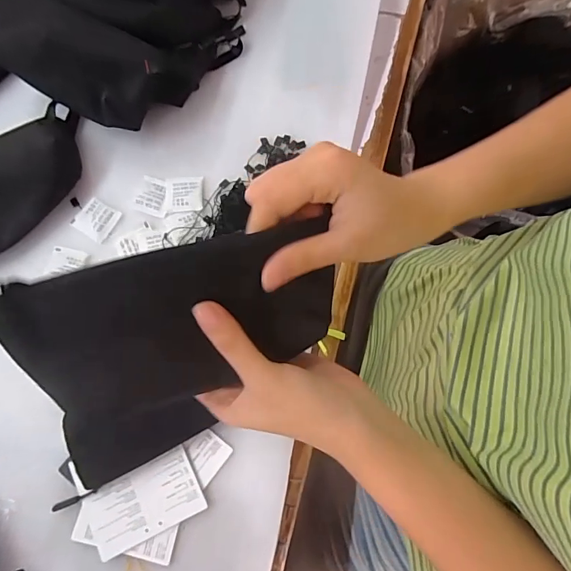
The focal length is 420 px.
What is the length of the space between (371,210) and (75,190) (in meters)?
0.351

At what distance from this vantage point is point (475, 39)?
3.011 feet

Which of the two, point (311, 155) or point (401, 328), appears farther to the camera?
point (401, 328)

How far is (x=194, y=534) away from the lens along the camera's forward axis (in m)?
0.353

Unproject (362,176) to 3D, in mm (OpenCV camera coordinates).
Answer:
(43, -61, 242)

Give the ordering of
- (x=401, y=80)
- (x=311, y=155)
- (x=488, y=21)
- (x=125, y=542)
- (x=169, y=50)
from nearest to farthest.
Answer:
(x=311, y=155) < (x=125, y=542) < (x=169, y=50) < (x=401, y=80) < (x=488, y=21)

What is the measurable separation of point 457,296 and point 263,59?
0.342 metres

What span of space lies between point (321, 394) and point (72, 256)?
1.047 ft

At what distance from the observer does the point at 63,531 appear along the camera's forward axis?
35.1 centimetres

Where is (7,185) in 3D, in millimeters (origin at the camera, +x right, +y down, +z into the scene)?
(-281, -100, 428)

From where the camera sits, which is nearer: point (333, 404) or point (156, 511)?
point (333, 404)

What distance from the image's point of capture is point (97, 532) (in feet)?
1.148

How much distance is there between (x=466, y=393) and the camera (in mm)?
292

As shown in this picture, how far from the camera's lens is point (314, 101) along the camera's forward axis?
0.476 metres

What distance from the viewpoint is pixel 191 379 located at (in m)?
0.246

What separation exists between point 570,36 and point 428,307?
83.5cm

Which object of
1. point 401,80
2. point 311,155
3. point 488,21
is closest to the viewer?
point 311,155

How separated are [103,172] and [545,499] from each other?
0.474 meters

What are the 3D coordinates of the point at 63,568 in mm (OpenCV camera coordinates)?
(-190, 243, 342)

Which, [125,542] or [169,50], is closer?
[125,542]

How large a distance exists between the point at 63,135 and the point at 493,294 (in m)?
0.427

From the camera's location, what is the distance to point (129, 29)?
0.432m

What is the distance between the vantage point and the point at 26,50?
0.409 m
